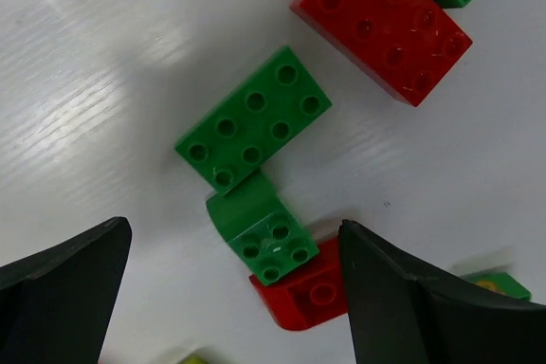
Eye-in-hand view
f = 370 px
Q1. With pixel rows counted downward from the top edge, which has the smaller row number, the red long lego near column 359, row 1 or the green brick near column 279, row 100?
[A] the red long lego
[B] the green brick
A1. A

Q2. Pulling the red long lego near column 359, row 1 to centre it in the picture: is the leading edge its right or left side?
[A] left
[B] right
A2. A

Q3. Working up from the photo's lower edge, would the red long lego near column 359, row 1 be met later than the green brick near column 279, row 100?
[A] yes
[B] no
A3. A

